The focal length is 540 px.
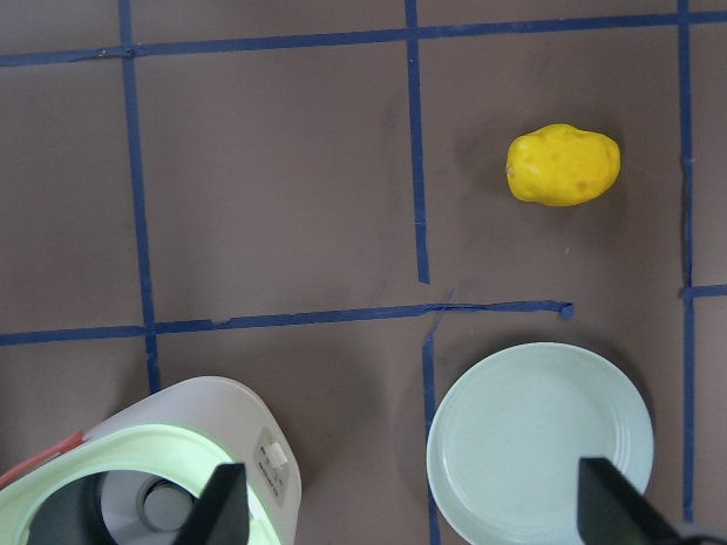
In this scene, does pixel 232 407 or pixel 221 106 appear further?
pixel 221 106

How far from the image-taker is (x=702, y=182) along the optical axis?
0.484 metres

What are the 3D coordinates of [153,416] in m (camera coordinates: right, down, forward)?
(-0.137, 0.094, 0.355)

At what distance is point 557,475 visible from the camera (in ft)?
1.630

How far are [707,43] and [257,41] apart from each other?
397 millimetres

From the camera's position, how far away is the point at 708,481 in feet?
1.669

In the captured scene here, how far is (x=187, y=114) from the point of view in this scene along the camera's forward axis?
471mm

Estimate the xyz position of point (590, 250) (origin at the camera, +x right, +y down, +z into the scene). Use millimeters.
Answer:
(206, -20, 488)

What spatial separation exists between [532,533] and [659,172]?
34.9 centimetres

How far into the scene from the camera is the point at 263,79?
470 millimetres

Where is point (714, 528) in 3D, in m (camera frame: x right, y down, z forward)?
(0.339, 0.247, 0.513)

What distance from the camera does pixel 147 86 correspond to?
1.538ft

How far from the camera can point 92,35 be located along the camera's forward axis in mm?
465

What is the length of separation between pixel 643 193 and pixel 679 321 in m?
0.123

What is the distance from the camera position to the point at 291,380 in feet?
1.617

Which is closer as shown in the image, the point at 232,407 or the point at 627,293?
the point at 232,407

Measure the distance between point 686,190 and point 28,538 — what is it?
1.917 ft

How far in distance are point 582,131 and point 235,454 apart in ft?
1.207

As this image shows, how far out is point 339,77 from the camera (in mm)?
471

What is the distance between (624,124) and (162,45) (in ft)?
1.346
